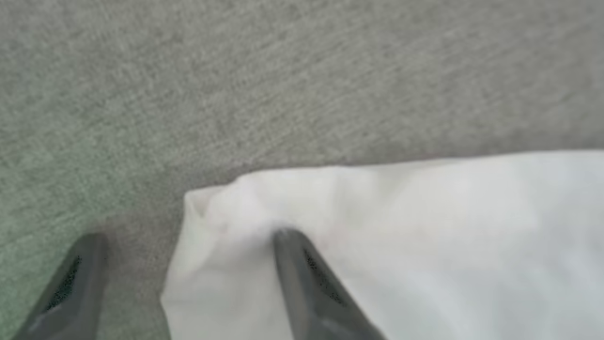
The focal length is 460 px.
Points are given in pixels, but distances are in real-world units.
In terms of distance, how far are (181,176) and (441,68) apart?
6.8 centimetres

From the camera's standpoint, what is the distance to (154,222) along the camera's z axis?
99mm

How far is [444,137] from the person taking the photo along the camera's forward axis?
4.78 inches

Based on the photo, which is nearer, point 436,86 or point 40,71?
point 40,71

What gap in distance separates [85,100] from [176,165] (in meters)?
0.024

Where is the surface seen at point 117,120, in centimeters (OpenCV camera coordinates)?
(-4.0, -1.1, 9.5)

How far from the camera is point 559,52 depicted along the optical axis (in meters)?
0.129

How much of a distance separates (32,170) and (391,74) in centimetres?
8.6

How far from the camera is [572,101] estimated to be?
0.132 metres

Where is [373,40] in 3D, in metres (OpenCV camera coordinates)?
(0.016, -0.031, 0.114)

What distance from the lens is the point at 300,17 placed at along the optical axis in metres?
0.108

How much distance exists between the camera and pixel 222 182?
0.342ft

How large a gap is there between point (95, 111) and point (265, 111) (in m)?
0.038

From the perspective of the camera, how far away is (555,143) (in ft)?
0.429

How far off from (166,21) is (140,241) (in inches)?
1.96

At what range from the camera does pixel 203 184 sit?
0.103 metres

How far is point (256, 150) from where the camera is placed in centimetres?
10.7

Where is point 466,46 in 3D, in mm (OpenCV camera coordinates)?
(39, -30, 122)

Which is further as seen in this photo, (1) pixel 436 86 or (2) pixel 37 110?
(1) pixel 436 86

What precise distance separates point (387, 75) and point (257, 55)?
0.032 meters
